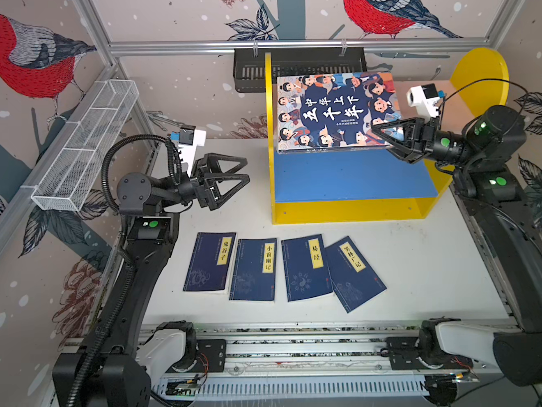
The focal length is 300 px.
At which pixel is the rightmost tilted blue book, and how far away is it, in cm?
(352, 277), 85.8 cm
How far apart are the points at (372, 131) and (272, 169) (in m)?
0.291
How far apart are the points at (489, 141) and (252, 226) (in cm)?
69.9
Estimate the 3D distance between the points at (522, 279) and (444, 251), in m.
0.499
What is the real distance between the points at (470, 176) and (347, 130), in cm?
21.9
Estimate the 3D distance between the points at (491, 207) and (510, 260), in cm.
7.9
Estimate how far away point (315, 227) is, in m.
0.978
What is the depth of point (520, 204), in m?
0.468
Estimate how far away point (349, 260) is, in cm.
89.0
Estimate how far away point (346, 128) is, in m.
0.567
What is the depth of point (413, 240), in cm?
95.1
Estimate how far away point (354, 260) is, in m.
0.888
